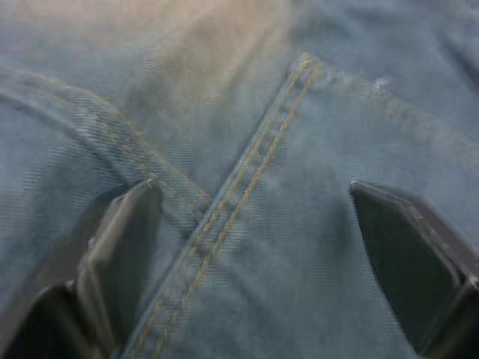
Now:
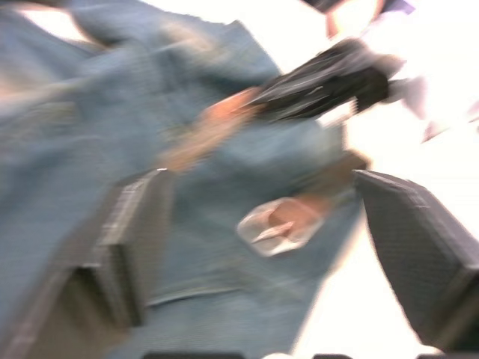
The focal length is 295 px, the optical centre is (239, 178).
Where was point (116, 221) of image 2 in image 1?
moved
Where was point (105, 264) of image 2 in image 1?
on the gripper
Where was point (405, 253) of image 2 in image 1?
on the gripper
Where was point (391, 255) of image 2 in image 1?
on the gripper
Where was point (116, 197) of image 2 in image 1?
moved
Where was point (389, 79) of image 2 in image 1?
out of view
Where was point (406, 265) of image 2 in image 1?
on the gripper
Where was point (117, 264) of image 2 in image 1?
on the gripper
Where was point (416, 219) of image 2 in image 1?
on the gripper
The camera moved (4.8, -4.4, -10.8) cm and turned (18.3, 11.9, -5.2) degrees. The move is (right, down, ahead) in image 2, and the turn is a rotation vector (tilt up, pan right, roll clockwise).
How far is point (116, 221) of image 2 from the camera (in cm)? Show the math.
Same point in image 1: it moved, so can't triangulate
Depth by eye ≈ 6.6 cm
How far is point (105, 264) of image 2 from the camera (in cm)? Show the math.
Same point in image 1: it moves with the camera, so can't triangulate
Depth by eye ≈ 6.0 cm
